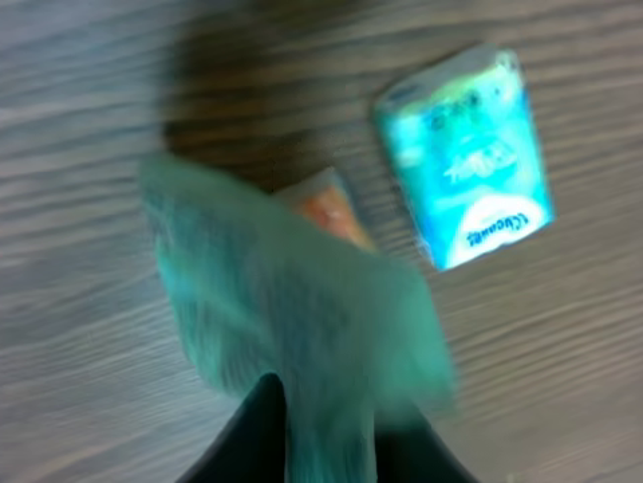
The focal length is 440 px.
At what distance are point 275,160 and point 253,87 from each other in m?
0.028

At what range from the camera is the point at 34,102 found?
145mm

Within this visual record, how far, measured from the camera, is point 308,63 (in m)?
0.154

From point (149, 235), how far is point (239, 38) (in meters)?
0.082

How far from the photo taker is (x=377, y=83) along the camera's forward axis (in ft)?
0.531

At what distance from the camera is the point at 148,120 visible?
0.505 ft

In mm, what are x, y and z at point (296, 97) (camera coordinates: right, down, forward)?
(-9, -53, 159)

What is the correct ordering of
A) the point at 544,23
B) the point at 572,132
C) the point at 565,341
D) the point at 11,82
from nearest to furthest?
1. the point at 11,82
2. the point at 544,23
3. the point at 572,132
4. the point at 565,341

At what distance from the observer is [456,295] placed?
0.725 feet

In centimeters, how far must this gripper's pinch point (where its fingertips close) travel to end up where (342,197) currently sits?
9.5

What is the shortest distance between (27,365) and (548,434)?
324mm

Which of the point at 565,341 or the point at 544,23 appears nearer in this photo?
the point at 544,23

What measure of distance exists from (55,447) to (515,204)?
9.59 inches

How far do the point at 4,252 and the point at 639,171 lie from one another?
0.920ft

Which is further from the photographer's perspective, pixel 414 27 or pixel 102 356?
pixel 102 356

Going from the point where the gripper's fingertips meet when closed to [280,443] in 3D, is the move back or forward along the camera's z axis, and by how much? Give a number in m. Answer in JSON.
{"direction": "back", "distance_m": 0.018}

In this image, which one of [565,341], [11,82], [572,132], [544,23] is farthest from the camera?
[565,341]

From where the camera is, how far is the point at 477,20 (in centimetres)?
15.7

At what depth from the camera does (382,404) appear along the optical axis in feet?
0.221

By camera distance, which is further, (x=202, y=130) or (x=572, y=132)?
(x=572, y=132)

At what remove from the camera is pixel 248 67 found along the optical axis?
0.151 metres

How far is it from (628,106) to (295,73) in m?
0.150

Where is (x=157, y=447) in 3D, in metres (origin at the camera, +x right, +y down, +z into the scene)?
(-0.087, 0.109, 0.234)

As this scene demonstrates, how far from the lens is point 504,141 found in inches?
6.07

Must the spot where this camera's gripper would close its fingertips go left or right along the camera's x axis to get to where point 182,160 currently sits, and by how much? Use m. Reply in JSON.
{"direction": "left", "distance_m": 0.055}

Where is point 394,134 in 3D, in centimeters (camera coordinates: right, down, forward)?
(2.7, -3.8, 15.5)

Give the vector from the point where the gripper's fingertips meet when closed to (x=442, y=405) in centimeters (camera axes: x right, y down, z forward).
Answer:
(7.1, 6.7, 16.9)
